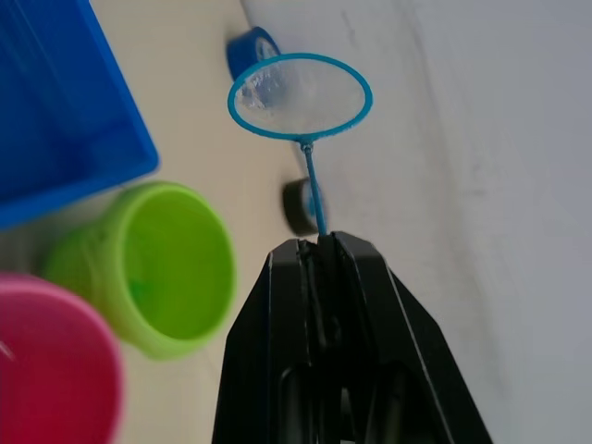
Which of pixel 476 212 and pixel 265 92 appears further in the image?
pixel 476 212

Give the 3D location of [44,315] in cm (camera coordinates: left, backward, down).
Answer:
(11.4, -16.2, 4.4)

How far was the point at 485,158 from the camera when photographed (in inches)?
21.15

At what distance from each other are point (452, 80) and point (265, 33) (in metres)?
0.27

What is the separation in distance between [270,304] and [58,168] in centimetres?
23.8

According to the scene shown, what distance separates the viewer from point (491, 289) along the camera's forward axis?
612mm

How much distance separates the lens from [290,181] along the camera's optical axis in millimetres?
562

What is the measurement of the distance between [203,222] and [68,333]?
10.8cm

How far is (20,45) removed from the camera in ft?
0.78

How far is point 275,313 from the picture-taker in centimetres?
6.3

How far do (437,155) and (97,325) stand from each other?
0.52 m

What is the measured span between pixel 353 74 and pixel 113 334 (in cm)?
19.3

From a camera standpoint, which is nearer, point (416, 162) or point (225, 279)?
point (225, 279)

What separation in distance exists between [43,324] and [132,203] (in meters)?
0.07

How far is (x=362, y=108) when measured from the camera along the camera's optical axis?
7.47 inches

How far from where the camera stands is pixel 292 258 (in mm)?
75

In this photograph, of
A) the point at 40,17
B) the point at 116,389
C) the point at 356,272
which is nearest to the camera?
the point at 356,272

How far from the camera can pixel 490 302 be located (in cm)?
62.0

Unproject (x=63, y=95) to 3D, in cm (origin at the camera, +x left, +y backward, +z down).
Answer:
(16.2, -24.8, -8.6)

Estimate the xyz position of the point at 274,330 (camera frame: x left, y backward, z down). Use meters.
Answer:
(0.004, -0.061, 0.019)

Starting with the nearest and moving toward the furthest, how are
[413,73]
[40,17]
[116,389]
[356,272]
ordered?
1. [356,272]
2. [116,389]
3. [40,17]
4. [413,73]

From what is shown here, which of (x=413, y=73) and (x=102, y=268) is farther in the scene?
(x=413, y=73)

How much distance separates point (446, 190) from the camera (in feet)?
1.89
